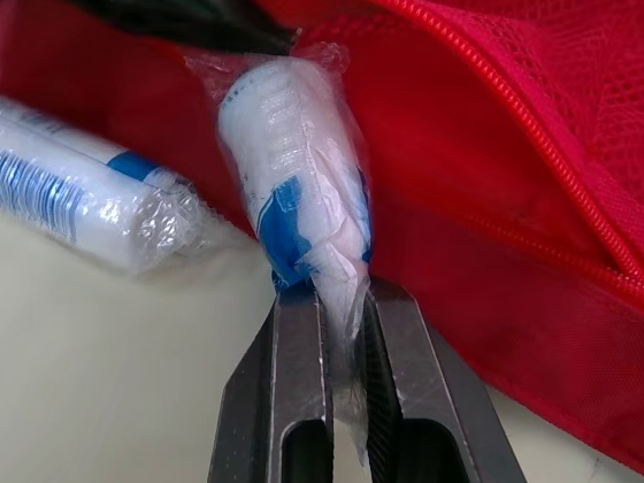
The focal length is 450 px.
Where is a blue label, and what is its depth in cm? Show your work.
Pixel: (22, 186)
Endpoints: (24, 218), (47, 170)
Apparent size = sqrt((47 - 24)**2 + (218 - 170)**2) = 53 px
Physical size ~ 1.6 cm
Distance from the camera = focal length * physical size / apparent size = 450 * 1.6 / 53 = 13.6 cm
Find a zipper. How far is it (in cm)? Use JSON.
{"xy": [627, 281], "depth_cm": 9.1}
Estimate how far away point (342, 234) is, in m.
0.081
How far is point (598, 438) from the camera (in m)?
0.104
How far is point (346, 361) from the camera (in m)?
0.076
